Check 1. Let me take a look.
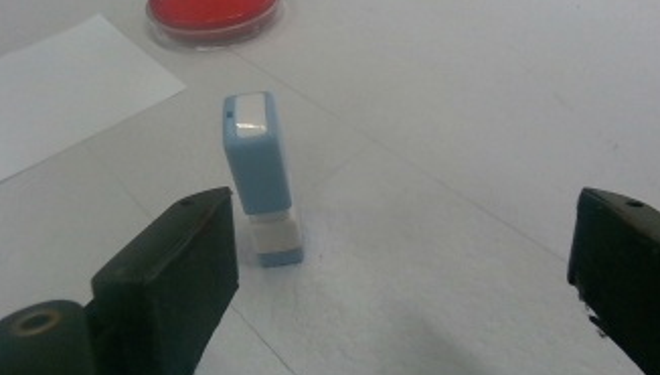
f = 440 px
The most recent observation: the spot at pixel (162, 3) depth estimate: 27 centimeters
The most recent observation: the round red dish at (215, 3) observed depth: 27 centimeters
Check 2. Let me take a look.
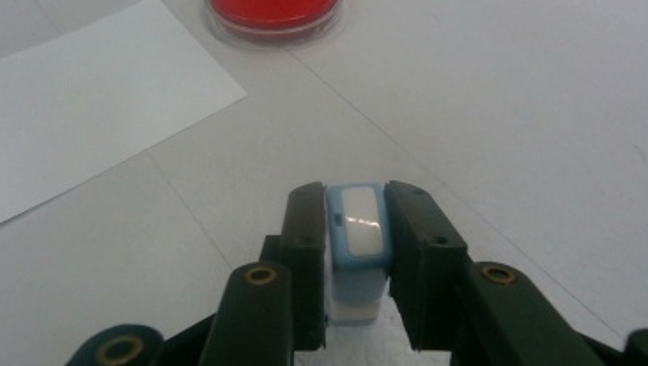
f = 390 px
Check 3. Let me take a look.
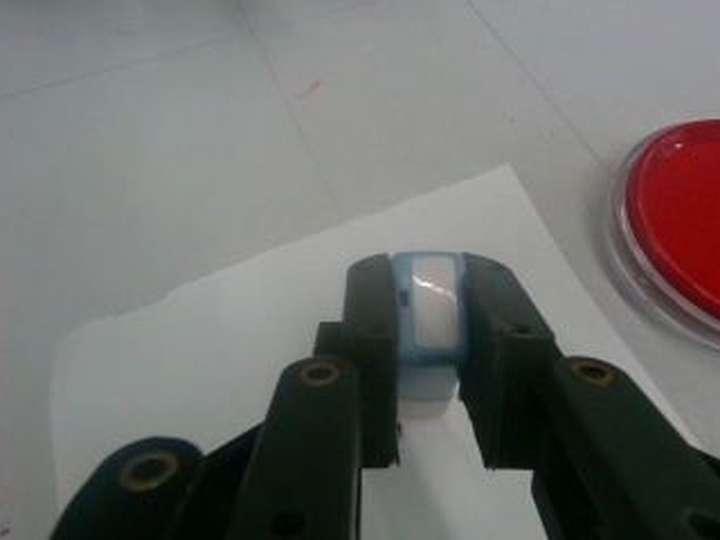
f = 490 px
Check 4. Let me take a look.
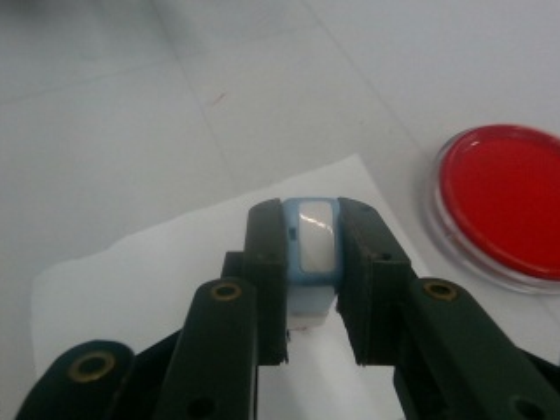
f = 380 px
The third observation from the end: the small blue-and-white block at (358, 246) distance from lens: 9 centimeters
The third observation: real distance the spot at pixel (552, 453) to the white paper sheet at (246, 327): 9 centimeters
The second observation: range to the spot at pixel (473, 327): 7 centimeters
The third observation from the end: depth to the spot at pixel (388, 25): 23 centimeters
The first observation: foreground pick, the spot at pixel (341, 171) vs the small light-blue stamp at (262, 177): the small light-blue stamp at (262, 177)
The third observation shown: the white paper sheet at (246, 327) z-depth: 14 centimeters
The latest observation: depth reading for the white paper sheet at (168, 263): 15 centimeters
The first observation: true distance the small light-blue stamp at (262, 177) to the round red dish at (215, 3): 18 centimeters
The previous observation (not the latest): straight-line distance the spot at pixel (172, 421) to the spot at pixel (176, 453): 7 centimeters
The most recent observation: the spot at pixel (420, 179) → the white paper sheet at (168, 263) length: 12 centimeters
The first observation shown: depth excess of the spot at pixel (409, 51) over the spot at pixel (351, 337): 10 centimeters
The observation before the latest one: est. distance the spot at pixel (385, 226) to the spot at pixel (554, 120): 8 centimeters
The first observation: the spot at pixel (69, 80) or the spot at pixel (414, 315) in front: the spot at pixel (414, 315)
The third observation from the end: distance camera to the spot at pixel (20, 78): 20 centimeters
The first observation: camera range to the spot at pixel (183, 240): 8 centimeters
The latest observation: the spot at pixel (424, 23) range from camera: 24 centimeters
